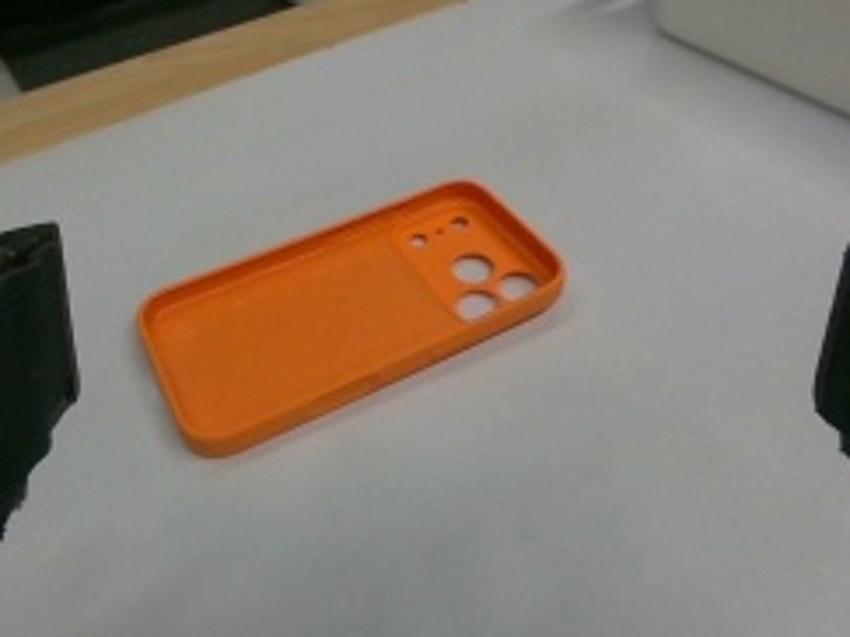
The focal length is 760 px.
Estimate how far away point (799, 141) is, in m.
0.374
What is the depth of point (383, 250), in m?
0.312
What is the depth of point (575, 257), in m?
0.311
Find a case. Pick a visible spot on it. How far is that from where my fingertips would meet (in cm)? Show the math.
Where the fingertips would meet: pixel (443, 272), depth ≈ 11.2 cm
Case: pixel (351, 313), depth ≈ 28.6 cm
Forward = object depth − fingertip depth = 28.6 − 11.2 = 17.4 cm
Right of the fingertips ≈ -1.8 cm
Down from the fingertips ≈ 2.6 cm
Straight-line distance = √(forward² + right² + down²) = √(17.4² + (-1.8)² + 2.6²) = 17.7 cm
